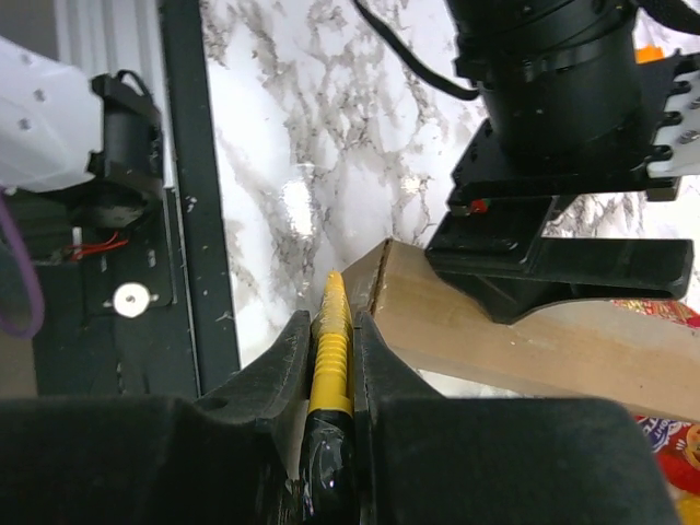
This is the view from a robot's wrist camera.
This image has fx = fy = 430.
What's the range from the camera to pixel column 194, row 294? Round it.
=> 0.40 meters
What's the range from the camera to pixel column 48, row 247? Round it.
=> 0.37 meters
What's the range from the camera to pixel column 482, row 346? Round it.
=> 0.25 meters
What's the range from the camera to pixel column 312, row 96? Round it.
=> 0.45 meters
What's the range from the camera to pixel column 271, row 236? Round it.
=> 0.42 meters
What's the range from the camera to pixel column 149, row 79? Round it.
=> 0.42 meters
